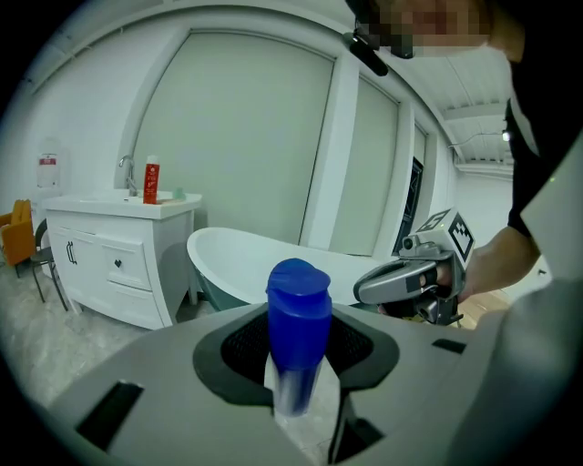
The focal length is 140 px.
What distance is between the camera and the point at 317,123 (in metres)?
1.024

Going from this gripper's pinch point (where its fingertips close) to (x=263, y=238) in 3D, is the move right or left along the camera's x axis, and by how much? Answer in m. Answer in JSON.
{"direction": "left", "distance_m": 0.217}

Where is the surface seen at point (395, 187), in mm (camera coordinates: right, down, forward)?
(1202, -558, 1365)

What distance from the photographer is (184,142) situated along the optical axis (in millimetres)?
762

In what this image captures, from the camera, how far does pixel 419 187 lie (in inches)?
66.61

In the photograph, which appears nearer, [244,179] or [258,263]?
[258,263]

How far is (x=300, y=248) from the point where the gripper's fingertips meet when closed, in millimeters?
914

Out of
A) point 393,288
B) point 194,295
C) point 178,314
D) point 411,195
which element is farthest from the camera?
point 411,195

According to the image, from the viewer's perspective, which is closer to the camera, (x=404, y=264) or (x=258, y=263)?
(x=404, y=264)

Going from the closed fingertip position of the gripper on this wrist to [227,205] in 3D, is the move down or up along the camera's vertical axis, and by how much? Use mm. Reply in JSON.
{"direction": "up", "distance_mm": 278}

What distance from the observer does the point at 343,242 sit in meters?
1.432

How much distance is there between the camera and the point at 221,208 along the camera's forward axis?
99.0cm

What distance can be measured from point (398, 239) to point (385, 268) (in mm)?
2425

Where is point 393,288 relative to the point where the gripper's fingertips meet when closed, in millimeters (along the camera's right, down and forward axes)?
(104, 9, 21)

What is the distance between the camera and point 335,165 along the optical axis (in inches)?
40.14

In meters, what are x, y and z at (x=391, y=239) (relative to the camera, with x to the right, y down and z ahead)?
(1.125, 0.066, 1.402)

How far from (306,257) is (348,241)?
0.668m

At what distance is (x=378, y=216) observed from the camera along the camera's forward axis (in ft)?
4.913

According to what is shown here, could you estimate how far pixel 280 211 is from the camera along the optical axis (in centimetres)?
114.2

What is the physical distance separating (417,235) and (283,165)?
1076 mm

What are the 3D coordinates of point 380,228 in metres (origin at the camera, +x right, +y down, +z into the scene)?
(1.066, -0.064, 1.540)

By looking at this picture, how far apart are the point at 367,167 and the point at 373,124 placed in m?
0.532

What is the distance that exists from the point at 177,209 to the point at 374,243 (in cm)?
189.8

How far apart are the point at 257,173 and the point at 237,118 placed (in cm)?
47.6

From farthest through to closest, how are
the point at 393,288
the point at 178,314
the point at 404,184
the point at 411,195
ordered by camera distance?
the point at 411,195 > the point at 404,184 > the point at 178,314 > the point at 393,288

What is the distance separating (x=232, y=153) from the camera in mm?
905

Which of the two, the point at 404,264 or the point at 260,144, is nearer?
the point at 404,264
